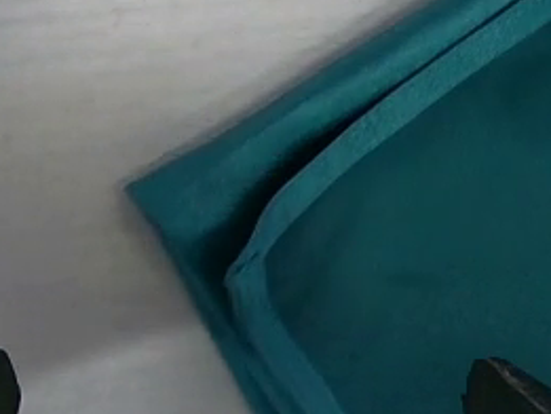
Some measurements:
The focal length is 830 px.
depth diff the point at (514, 127) - the point at (155, 267): 2.8 cm
measured depth of the point at (298, 258): 18.8 cm
the point at (520, 379) z-depth: 12.6 cm
the point at (298, 258) ↔ the point at (140, 271) distance: 3.7 cm
the point at (47, 353) depth (from camera): 16.9 cm
measured depth of the point at (169, 296): 17.8 cm
